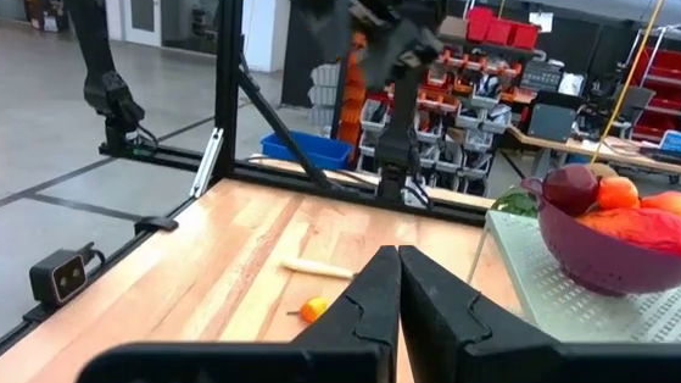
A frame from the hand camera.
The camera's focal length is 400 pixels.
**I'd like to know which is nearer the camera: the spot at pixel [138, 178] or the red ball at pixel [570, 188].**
red ball at pixel [570, 188]

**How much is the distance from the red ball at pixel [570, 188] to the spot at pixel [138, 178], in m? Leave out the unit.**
2.79

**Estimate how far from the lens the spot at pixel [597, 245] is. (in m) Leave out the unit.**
0.32

